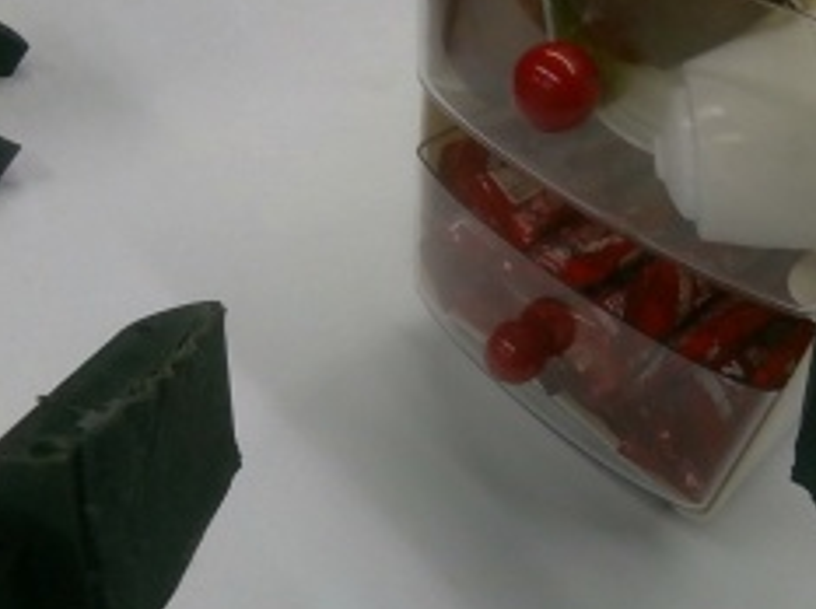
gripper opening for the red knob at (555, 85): 2 cm
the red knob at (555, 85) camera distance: 16 cm
